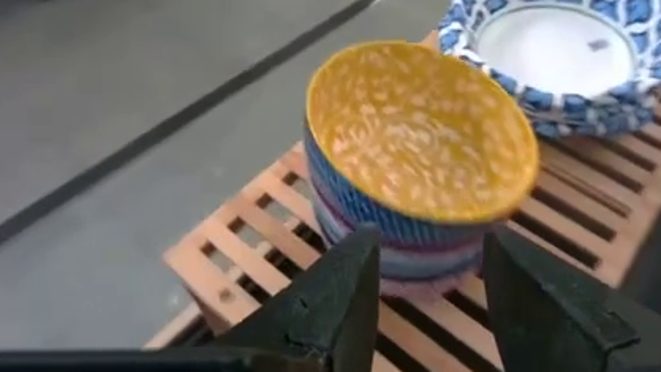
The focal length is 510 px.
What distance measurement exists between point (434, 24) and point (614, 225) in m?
1.85

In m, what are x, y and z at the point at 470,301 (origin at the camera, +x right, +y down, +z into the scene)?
(0.093, 0.076, 0.334)

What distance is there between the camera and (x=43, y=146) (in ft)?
5.90

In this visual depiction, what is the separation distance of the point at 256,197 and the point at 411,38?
176.1cm

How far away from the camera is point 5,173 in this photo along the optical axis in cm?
174.5

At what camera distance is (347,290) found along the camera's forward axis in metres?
0.07

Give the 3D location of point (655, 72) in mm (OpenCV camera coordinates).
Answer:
(237, -83, 344)

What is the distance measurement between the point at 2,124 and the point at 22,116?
0.220 ft

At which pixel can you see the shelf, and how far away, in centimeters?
(432, 309), 33.0 centimeters

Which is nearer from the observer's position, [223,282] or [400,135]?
[400,135]

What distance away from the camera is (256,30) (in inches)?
82.13

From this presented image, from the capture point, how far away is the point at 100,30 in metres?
2.15

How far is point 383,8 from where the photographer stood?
2.13 m

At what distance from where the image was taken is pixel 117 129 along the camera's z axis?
1.82m

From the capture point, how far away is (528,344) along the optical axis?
0.256 feet

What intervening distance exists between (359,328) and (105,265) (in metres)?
1.58

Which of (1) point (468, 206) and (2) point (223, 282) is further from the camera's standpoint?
(2) point (223, 282)

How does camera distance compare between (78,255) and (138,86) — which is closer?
(78,255)
